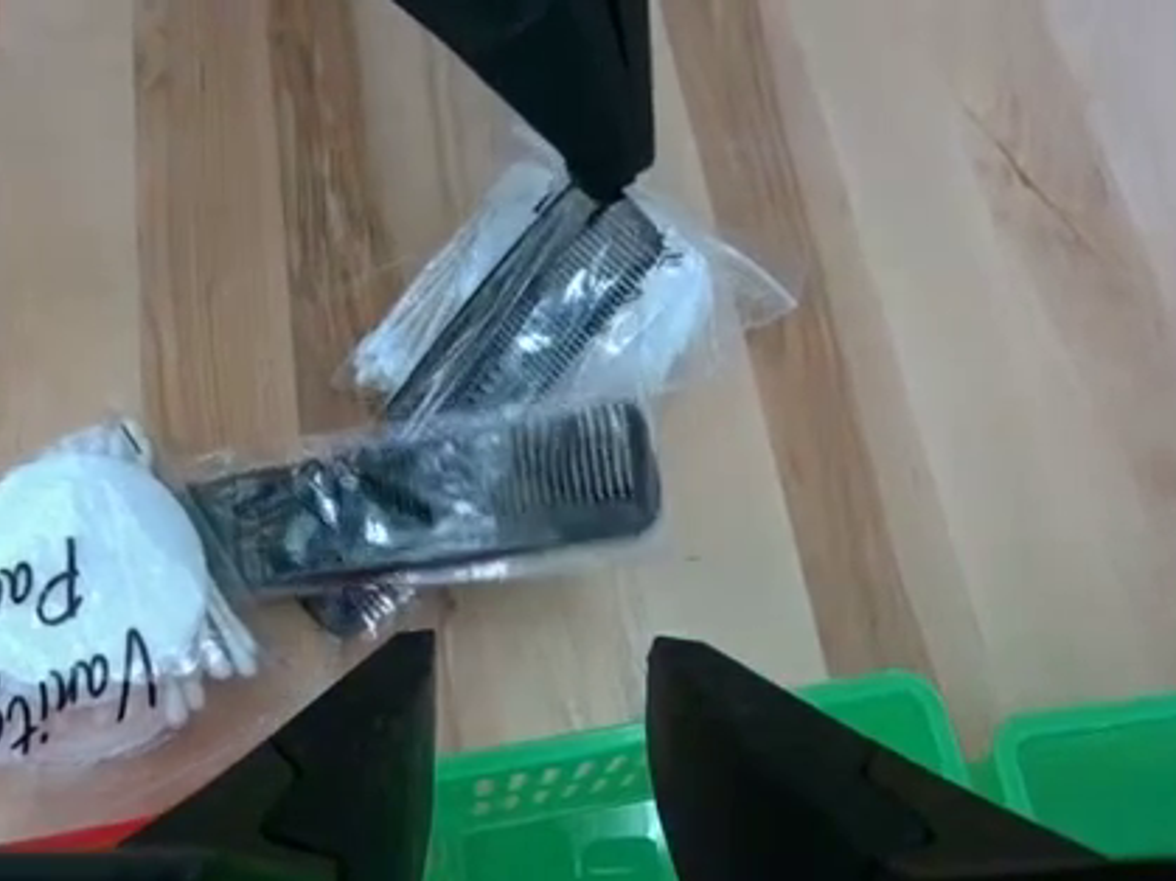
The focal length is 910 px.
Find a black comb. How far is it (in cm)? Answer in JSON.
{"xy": [531, 486], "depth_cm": 21.1}
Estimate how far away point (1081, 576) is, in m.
0.248
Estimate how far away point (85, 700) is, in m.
0.207
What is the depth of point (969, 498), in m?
0.254
